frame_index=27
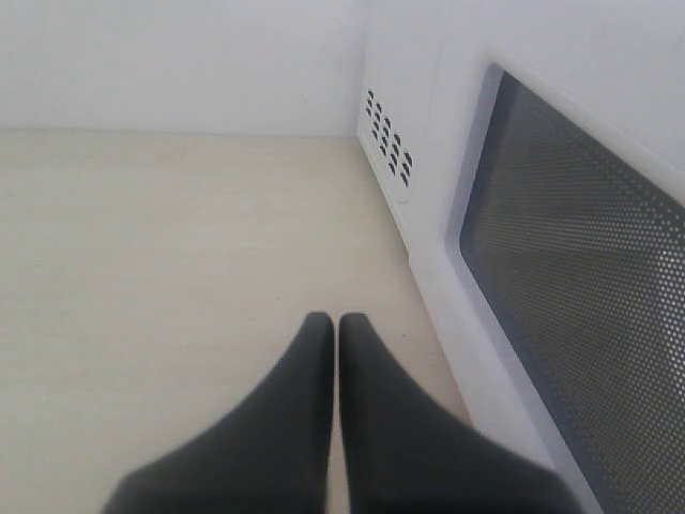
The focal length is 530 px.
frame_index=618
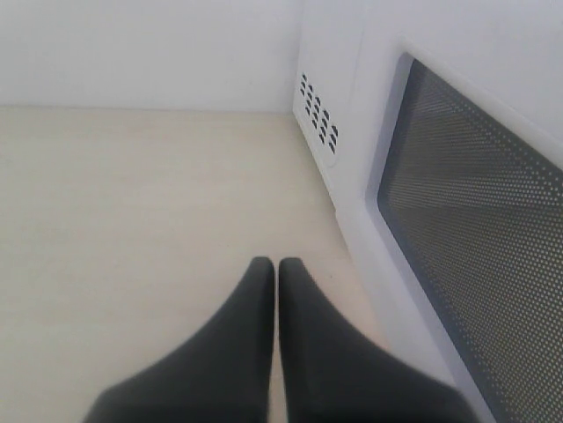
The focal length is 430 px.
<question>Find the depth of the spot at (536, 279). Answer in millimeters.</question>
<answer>about 189 millimetres</answer>
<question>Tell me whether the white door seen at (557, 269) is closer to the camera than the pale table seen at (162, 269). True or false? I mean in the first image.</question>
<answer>true</answer>
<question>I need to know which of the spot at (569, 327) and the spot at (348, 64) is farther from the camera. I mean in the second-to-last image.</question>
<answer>the spot at (348, 64)</answer>
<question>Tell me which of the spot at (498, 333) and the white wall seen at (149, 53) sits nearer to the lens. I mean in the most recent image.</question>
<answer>the spot at (498, 333)</answer>
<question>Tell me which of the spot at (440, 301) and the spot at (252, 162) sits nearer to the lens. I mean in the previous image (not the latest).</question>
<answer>the spot at (440, 301)</answer>
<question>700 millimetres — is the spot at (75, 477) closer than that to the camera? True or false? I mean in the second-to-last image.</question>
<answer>true</answer>
